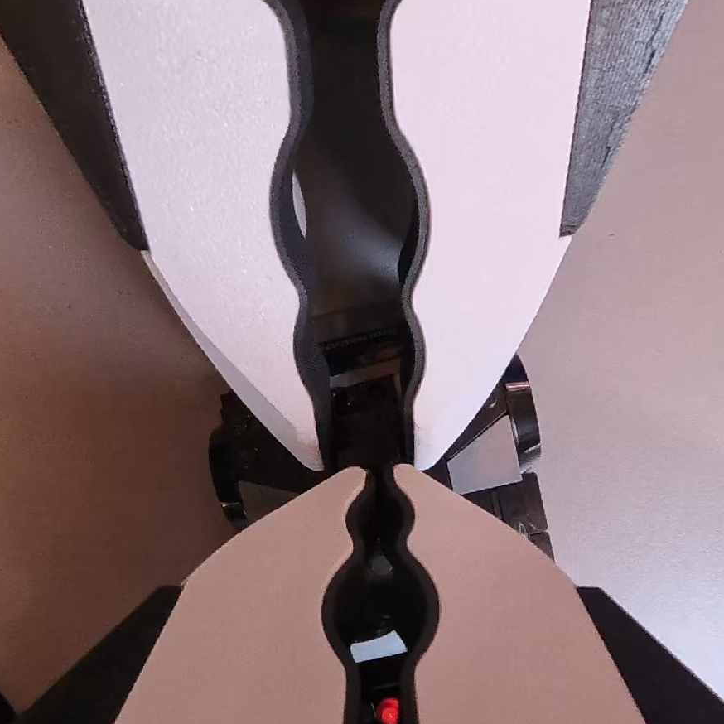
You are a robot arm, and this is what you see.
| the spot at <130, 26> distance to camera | 4 inches. |
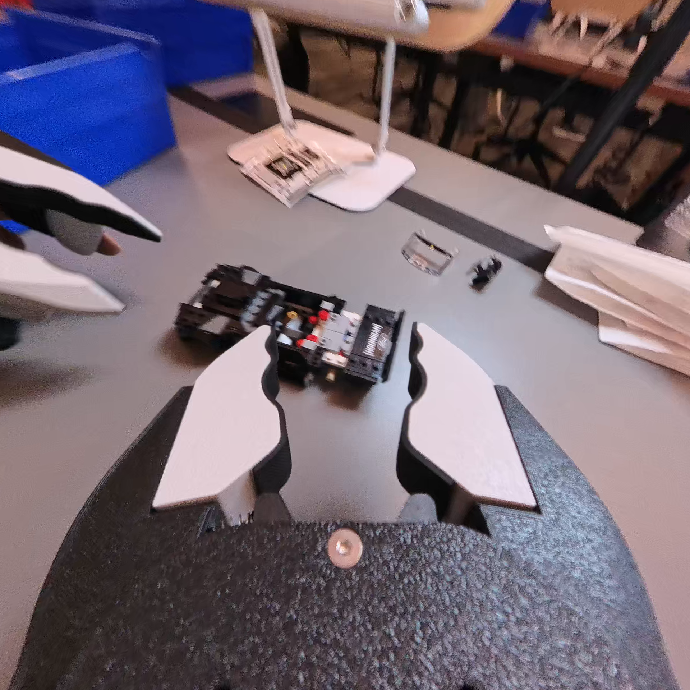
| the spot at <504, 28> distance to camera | 47 inches. |
